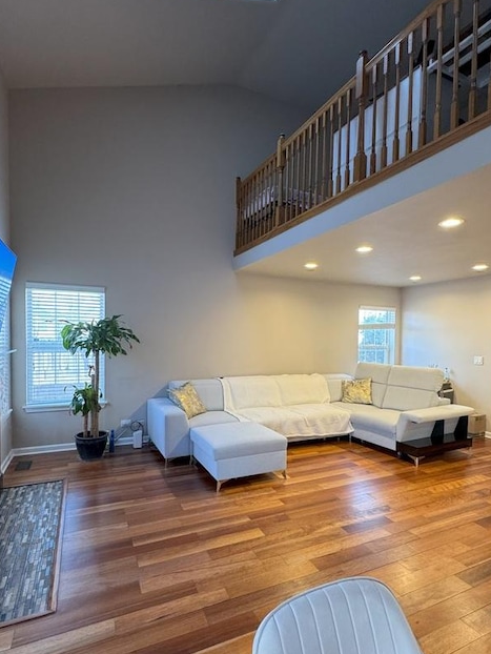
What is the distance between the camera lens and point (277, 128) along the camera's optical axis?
5787 millimetres

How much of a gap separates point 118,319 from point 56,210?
55.8 inches

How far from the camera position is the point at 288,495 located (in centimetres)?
329

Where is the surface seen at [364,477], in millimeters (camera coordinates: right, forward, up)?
(1215, 3731, -1556)

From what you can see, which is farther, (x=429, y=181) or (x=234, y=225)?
(x=234, y=225)

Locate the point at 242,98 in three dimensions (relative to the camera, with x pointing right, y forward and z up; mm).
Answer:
(-44, 5547, 3226)

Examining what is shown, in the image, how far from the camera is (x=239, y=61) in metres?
4.89

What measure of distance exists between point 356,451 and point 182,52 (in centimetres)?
509

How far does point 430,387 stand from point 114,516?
13.1ft

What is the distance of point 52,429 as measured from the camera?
14.5 feet

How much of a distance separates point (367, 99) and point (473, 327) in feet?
12.6

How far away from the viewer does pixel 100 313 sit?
4.71m

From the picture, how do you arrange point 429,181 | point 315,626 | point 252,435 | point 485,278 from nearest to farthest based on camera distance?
point 315,626
point 429,181
point 252,435
point 485,278

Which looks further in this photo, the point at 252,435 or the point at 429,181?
the point at 252,435

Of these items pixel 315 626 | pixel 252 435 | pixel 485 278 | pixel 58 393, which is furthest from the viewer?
pixel 485 278

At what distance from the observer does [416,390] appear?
16.1 feet

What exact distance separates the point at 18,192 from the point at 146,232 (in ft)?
4.72

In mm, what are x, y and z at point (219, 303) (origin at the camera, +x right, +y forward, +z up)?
(-372, 5331, 313)

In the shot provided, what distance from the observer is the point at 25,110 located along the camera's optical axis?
436 cm

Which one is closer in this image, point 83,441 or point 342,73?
point 83,441

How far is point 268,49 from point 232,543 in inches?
209

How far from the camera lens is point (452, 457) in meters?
4.41

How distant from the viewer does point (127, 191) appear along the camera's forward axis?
482 cm
